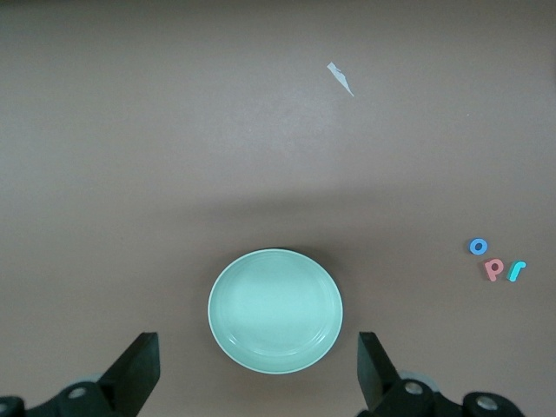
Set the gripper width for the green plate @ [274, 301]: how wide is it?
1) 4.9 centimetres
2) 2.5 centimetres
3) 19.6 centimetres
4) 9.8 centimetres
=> 3
